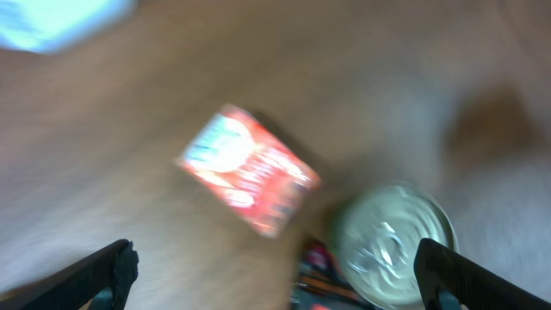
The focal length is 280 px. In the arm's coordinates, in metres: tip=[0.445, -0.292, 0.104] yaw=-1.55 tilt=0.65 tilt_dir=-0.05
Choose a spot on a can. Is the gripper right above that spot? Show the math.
Can: pixel (394, 216)
Where the gripper would land: (267, 234)
Offset right in the image ≈ 0.082 m
Offset up in the image ≈ 0.011 m
Image right, in the arm's axes = (cos(yaw), sin(yaw)) = (cos(-1.55), sin(-1.55)) = (0.021, -1.000)
Image up, in the arm's axes = (-sin(yaw), cos(yaw)) = (1.000, 0.021)
Move = offset right * image right + offset up * image up = 0.082 * (0.021, -1.000) + 0.011 * (1.000, 0.021) = (0.013, -0.082) m
Target = tip + move = (0.445, -0.292) + (0.013, -0.082) = (0.458, -0.374) m
Distance to move = sqrt(0.013^2 + (-0.082)^2) = 0.083 m
Lined up (within 0.02 m)? 0.083 >= 0.02, so no
